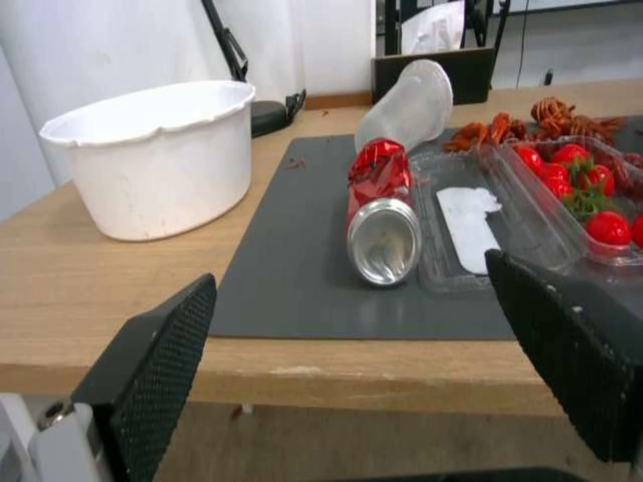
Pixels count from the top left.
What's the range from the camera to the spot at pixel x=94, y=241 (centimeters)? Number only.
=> 36.9
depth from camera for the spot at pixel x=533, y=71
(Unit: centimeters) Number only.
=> 254.1
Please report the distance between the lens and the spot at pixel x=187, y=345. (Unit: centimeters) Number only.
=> 9.5
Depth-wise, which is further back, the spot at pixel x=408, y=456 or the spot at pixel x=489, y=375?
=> spot at pixel x=408, y=456
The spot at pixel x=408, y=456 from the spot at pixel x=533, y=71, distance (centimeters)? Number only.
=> 258.6
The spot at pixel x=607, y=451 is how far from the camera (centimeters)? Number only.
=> 7.0
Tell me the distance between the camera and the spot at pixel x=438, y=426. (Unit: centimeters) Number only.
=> 102.8
